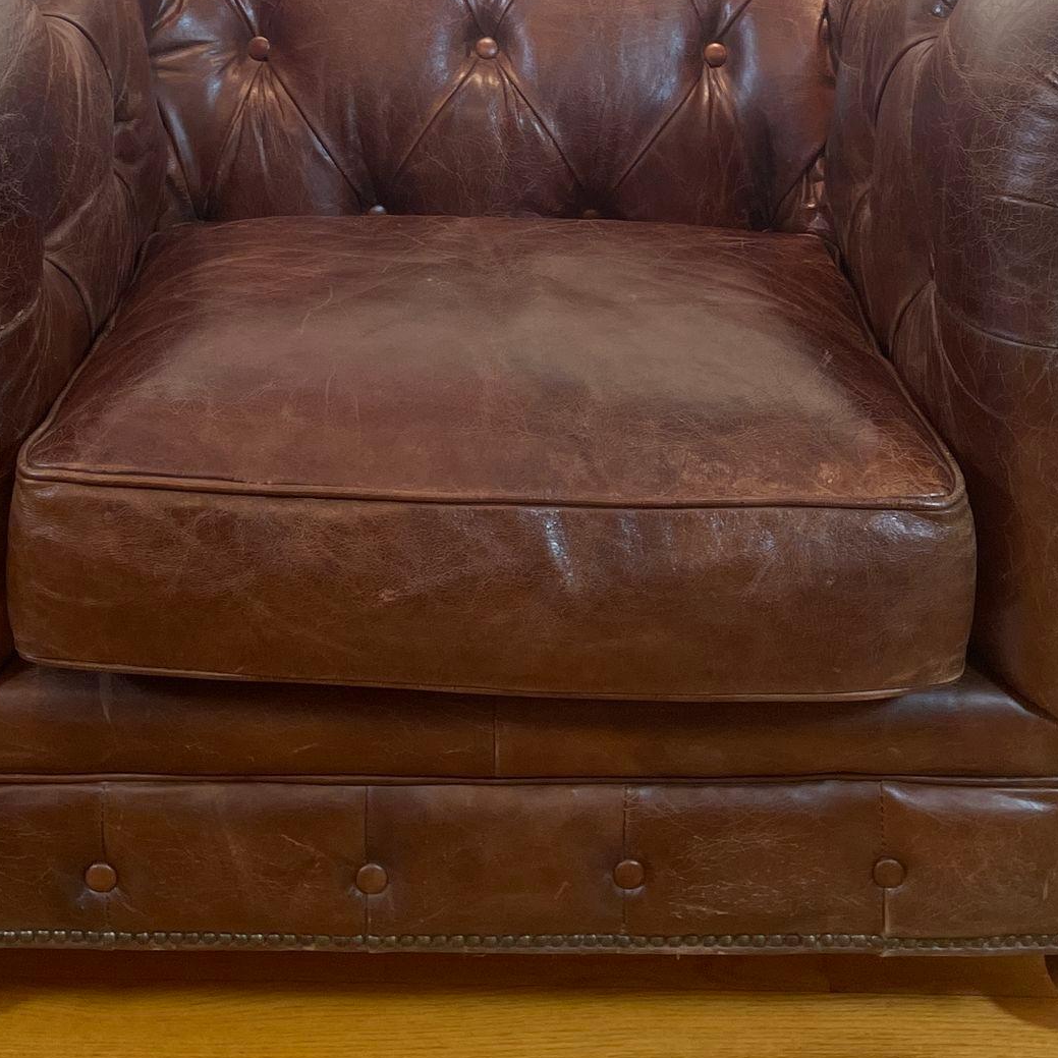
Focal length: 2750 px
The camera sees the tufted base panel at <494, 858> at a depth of 1.63 m.
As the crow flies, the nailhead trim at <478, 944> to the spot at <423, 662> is 0.20 m.
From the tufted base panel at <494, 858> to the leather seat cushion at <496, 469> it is 0.25 m.
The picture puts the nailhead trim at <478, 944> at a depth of 1.65 m.
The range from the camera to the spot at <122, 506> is 1.55 m.
